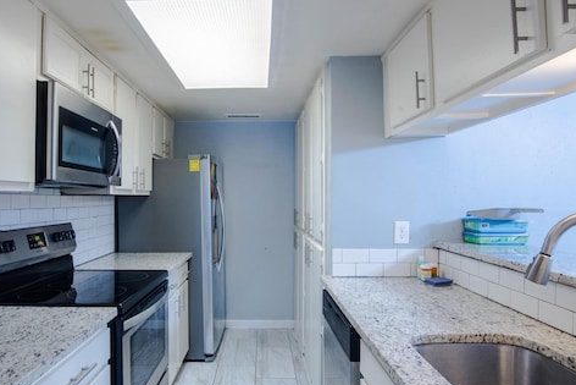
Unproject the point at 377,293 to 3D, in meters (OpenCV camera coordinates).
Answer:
(0.41, 0.48, 1.65)

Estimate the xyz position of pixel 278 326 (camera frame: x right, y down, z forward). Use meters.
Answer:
(-0.11, 1.44, 3.66)

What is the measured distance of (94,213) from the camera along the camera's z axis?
244 cm

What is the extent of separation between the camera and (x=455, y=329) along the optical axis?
4.02 ft

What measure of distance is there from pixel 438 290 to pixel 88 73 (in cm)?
210

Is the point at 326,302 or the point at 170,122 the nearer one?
the point at 326,302

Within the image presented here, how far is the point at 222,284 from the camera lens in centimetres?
330

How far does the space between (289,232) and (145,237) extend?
1.52 meters

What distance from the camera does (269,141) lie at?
12.2 ft

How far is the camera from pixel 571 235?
212 cm

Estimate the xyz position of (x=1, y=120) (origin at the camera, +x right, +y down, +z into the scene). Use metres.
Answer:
(-1.02, -0.26, 1.14)

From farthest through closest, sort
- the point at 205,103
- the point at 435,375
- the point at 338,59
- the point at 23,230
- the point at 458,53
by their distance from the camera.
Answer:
the point at 205,103, the point at 338,59, the point at 23,230, the point at 458,53, the point at 435,375

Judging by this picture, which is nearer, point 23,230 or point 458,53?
point 458,53

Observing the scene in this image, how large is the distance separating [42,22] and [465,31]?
5.47 ft

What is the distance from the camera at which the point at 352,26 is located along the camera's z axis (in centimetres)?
170

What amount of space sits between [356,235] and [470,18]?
1.13 meters

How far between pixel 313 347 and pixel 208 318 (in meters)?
0.96

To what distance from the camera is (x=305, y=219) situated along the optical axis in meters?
2.85

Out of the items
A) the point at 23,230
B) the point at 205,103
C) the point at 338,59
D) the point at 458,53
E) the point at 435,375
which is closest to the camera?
the point at 435,375

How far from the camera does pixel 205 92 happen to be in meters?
2.65

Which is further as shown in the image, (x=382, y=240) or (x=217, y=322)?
(x=217, y=322)

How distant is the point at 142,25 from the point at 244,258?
8.36 ft

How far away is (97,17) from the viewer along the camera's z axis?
1.52 metres
